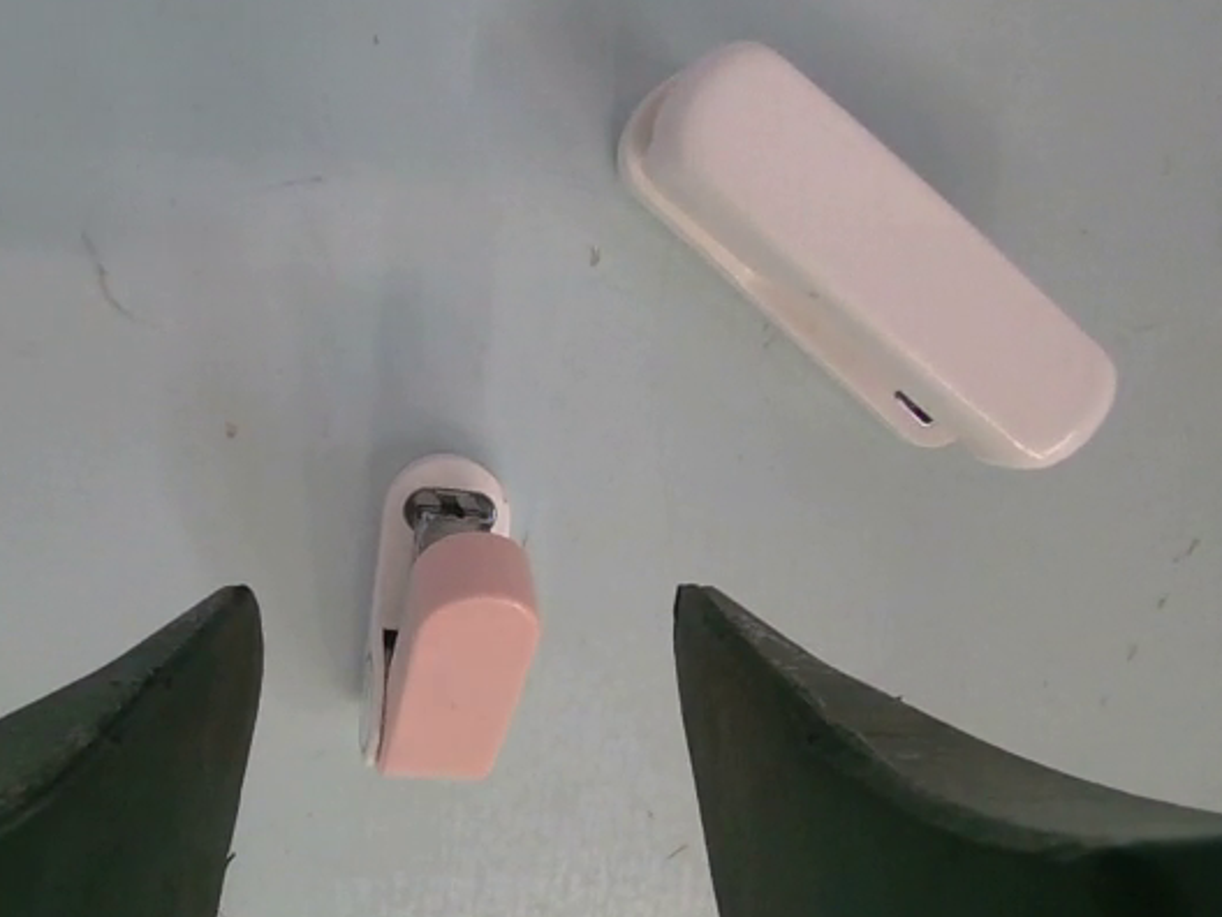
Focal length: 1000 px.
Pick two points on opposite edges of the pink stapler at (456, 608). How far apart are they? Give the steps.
True size ≈ 6.6 cm
Edge pixels: (438, 777), (472, 462)
Size in pixels = √((472 - 438)² + (777 - 462)²) = 317 px
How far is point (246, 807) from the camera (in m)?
0.226
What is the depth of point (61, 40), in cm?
18.7
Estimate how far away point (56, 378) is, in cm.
20.0
